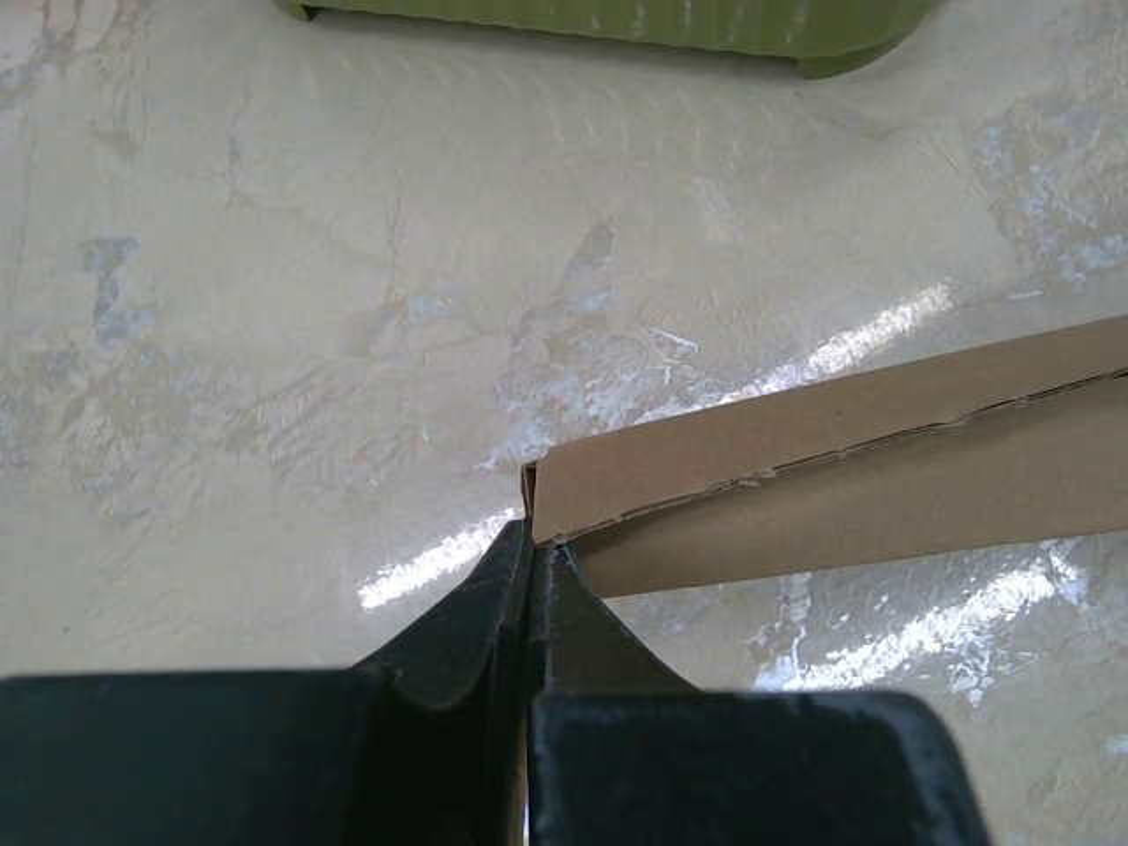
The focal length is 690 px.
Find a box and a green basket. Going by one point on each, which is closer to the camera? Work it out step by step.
Box: at (993, 445), depth: about 13.3 cm
Green basket: at (836, 36), depth: about 25.2 cm
Depths: 13.3 < 25.2
Answer: box
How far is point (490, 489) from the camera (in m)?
0.29
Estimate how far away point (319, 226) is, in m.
0.32
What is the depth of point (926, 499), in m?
0.14
